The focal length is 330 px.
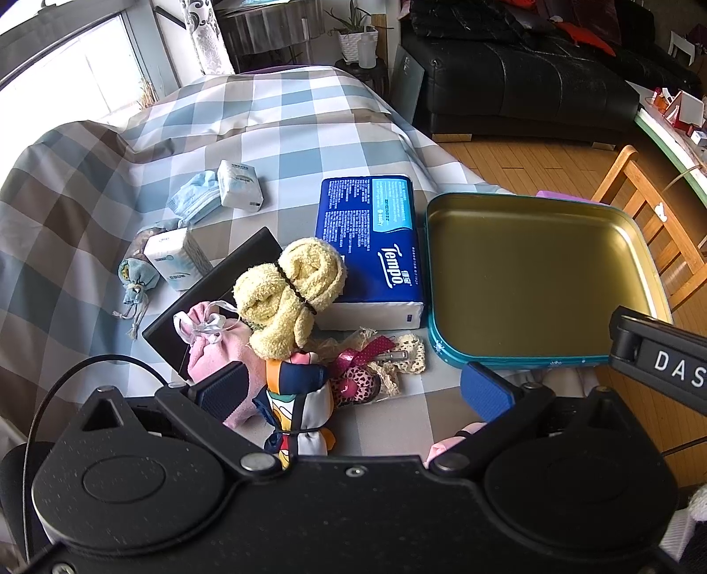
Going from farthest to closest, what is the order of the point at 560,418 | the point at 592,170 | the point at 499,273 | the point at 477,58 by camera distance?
the point at 592,170 → the point at 477,58 → the point at 499,273 → the point at 560,418

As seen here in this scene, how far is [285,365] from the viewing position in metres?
0.228

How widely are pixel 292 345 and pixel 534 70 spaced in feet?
3.749

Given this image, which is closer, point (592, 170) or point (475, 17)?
point (475, 17)

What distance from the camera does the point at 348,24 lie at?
0.869m

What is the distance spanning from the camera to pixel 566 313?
295mm

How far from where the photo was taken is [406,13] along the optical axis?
2.789ft

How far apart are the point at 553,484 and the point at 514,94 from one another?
1.154 metres

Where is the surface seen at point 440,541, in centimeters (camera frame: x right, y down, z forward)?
(1.3, 4.0, 4.0)

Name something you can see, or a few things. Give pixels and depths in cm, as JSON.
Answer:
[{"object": "pink drawstring pouch", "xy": [212, 349], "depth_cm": 24.8}, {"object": "leopard-print hair bow", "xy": [367, 375], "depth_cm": 25.7}, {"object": "blue Tempo tissue pack", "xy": [371, 247], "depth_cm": 28.2}, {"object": "checked tablecloth", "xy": [283, 133], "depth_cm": 47.3}, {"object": "rolled yellow towel", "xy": [290, 292], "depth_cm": 22.3}, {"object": "gold tin tray", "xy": [539, 283], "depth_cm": 31.6}]

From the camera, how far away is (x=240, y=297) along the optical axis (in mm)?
220

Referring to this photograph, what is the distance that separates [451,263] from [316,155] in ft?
0.840

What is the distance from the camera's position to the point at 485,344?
28.7cm

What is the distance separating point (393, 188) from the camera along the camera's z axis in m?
0.321

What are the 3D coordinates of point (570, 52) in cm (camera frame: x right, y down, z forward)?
(92.4, -102.2, 91.9)

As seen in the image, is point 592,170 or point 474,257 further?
point 592,170

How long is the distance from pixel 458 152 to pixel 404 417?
3.355 ft

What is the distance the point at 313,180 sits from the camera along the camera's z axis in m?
0.422
